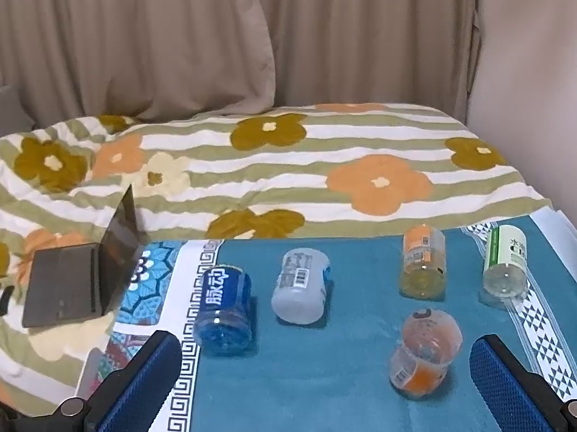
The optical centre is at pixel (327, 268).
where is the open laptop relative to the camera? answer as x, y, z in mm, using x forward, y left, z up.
670, 600, -102
